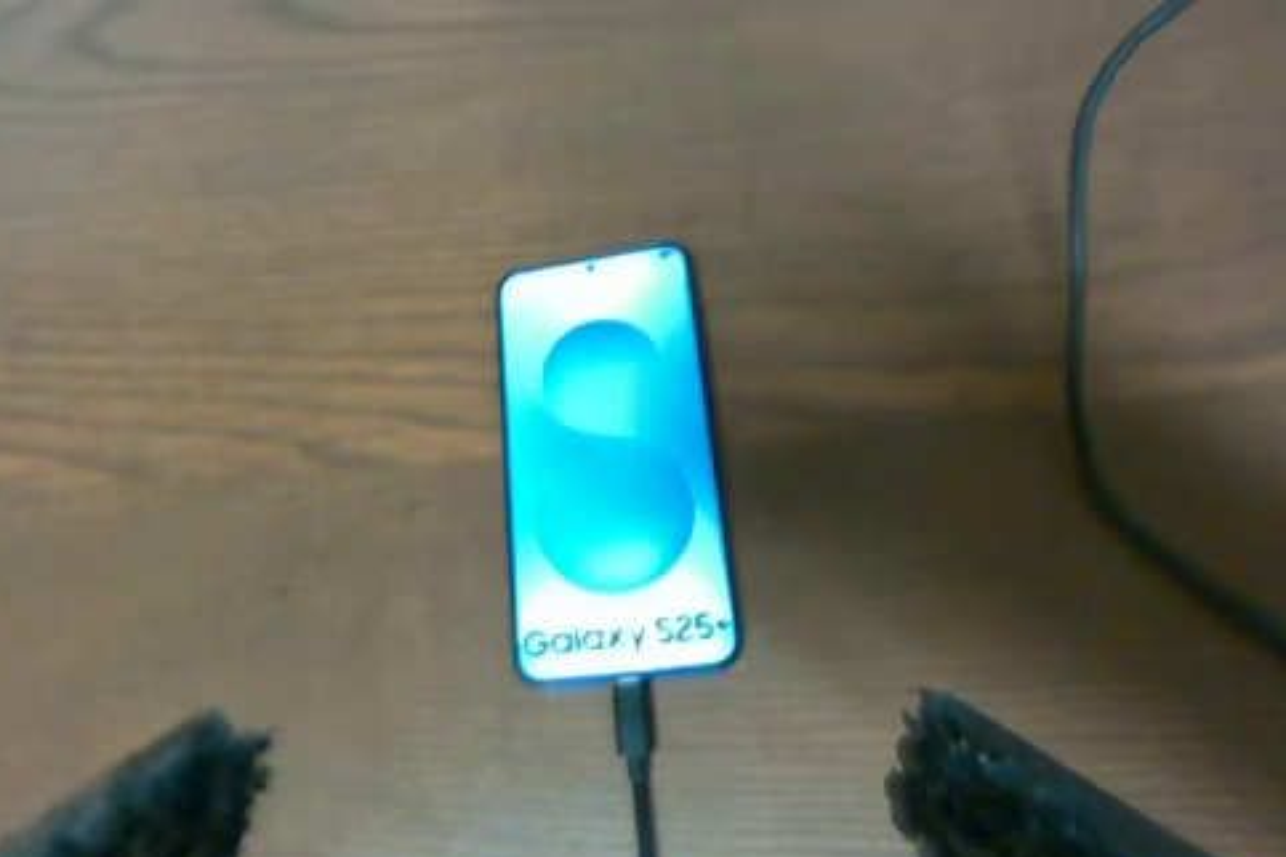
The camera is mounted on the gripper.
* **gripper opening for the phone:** 74 mm.
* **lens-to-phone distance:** 297 mm.
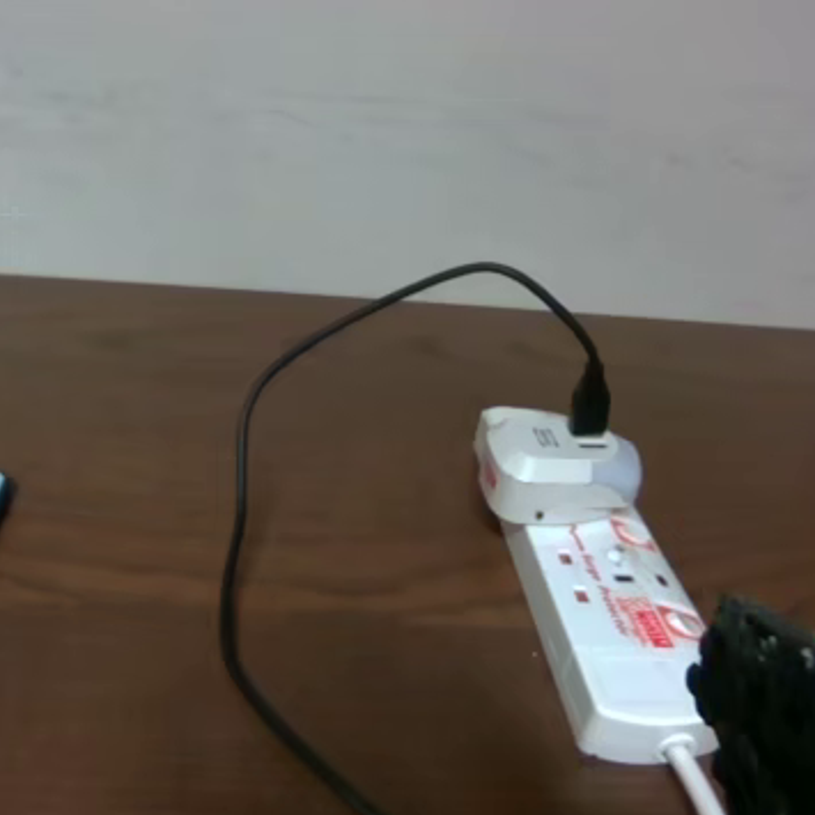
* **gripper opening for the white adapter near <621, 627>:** 63 mm.
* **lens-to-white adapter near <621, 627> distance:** 292 mm.
